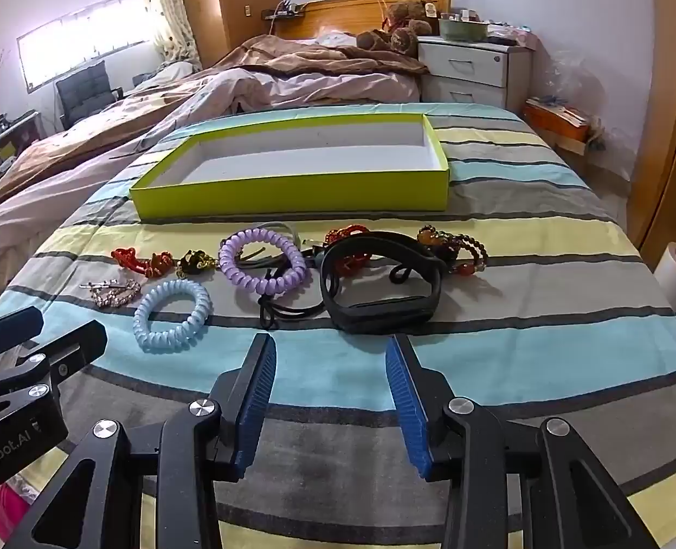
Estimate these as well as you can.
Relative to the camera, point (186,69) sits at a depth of 85.0 in.
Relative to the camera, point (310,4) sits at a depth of 68.5 in.
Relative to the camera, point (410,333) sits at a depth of 6.5 in.
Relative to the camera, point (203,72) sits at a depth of 73.0 in.
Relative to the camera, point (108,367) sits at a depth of 6.2 in.
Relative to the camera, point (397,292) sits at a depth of 7.3 in.
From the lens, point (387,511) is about 4.0 in away.
